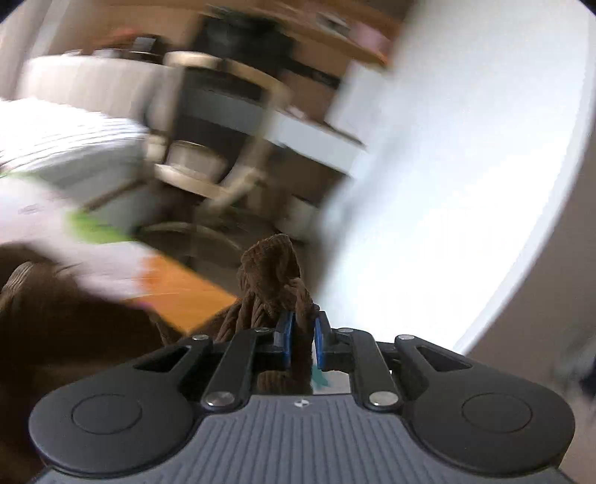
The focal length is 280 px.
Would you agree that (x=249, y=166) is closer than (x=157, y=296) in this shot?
No

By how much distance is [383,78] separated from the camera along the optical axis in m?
1.191

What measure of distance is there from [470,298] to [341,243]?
83.4 centimetres

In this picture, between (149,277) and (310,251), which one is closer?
(149,277)

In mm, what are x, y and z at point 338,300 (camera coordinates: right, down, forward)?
(129, 171, 1013)

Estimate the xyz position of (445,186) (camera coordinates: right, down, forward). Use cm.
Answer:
(30.9, -14.7, 53.7)

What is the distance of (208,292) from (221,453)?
0.311 meters

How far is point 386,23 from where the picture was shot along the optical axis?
123.6 cm

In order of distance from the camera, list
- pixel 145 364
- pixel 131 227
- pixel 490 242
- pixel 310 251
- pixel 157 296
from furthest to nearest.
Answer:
1. pixel 310 251
2. pixel 131 227
3. pixel 490 242
4. pixel 157 296
5. pixel 145 364

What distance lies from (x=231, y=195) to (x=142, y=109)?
1.623ft

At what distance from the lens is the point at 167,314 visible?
0.277 meters

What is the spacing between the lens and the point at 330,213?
1.559 meters

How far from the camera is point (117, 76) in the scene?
3.170ft

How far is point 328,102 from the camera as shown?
1563 mm

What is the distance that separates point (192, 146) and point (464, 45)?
3.141 ft

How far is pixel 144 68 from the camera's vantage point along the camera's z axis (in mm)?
979

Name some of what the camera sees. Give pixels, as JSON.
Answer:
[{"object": "brown garment", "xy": [274, 261]}]

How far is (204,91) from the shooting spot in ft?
2.663
